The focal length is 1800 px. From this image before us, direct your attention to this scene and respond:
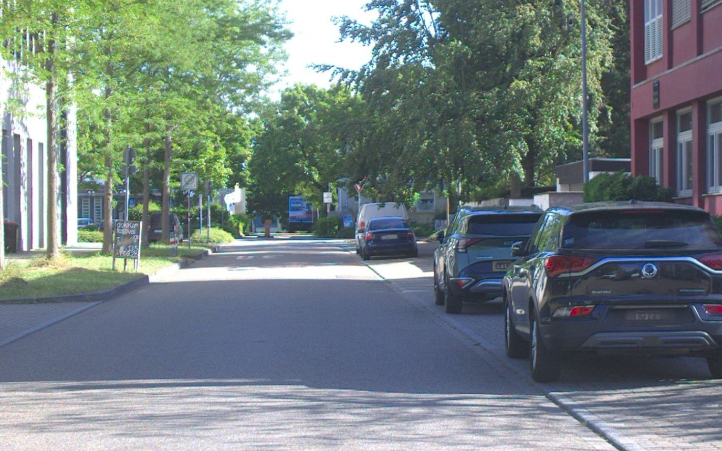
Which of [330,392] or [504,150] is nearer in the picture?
[330,392]

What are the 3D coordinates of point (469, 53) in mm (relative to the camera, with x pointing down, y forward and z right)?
(-5412, 57157, 3442)

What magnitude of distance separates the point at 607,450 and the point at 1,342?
1092 centimetres

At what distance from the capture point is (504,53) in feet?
194

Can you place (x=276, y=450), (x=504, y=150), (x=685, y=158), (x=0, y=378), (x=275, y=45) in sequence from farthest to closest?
1. (x=275, y=45)
2. (x=504, y=150)
3. (x=685, y=158)
4. (x=0, y=378)
5. (x=276, y=450)

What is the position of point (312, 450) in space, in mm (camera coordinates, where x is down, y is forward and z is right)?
(1425, 11461, -308)

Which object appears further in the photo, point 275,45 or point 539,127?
point 275,45

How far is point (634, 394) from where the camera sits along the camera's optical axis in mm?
15215

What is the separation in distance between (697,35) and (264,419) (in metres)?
27.5

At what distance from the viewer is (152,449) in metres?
11.6

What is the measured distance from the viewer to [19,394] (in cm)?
1527

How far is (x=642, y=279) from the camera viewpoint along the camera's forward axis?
51.1 ft

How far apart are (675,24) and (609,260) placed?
26.7 meters

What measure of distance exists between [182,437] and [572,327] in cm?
456

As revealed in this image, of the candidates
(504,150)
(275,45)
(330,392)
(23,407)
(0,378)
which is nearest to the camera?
(23,407)

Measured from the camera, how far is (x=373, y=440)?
39.9 feet

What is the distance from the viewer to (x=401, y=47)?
57633mm

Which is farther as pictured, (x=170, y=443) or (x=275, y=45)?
(x=275, y=45)

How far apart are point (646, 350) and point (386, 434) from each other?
12.5 ft

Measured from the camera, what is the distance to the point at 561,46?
5565 cm

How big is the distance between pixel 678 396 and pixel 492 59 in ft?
149

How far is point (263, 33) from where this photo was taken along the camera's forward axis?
64.7m

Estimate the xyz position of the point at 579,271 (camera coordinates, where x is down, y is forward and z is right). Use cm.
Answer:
(40, 1560, 189)
